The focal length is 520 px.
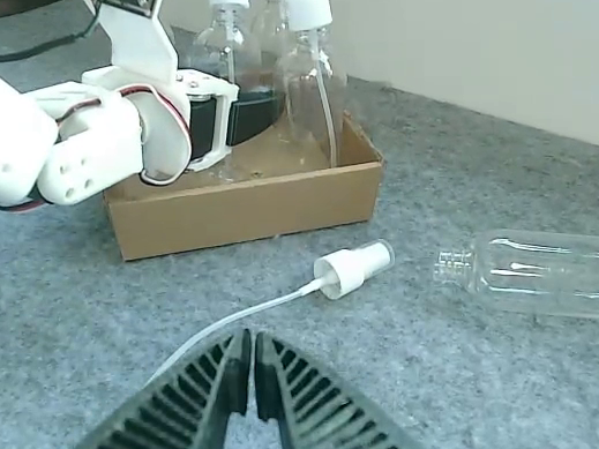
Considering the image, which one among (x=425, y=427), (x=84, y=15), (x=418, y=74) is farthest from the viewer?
(x=84, y=15)

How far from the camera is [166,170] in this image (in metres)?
0.265

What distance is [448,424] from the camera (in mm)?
213

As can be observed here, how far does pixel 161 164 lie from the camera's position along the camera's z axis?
0.870 ft

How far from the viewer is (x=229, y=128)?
28.2 centimetres

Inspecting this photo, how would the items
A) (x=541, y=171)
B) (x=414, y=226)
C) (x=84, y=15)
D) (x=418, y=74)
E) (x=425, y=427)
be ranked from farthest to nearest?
(x=84, y=15) > (x=418, y=74) > (x=541, y=171) > (x=414, y=226) > (x=425, y=427)

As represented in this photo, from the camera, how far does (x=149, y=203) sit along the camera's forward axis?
26.1cm

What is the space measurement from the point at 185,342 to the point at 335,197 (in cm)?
11.6

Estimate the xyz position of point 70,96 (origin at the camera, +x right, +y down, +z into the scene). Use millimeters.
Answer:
(-102, -57, 233)

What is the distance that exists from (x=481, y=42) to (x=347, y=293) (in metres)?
0.256

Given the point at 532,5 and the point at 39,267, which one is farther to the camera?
the point at 532,5

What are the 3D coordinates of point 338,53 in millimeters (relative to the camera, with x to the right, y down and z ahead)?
(36, -159, 492)

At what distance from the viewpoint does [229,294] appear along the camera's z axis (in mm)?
267

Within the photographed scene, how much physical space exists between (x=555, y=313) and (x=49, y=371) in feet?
0.798

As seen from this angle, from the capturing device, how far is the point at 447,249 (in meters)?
0.299

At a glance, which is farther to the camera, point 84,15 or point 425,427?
point 84,15

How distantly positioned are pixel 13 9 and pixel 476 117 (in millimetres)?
546

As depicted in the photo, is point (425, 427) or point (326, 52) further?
point (326, 52)

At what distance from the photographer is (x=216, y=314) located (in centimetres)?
25.7

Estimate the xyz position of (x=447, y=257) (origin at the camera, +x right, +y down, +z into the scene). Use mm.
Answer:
(83, 19, 294)

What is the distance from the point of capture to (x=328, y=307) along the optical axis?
262 millimetres

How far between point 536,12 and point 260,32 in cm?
20.0

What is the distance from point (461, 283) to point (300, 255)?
3.45 inches
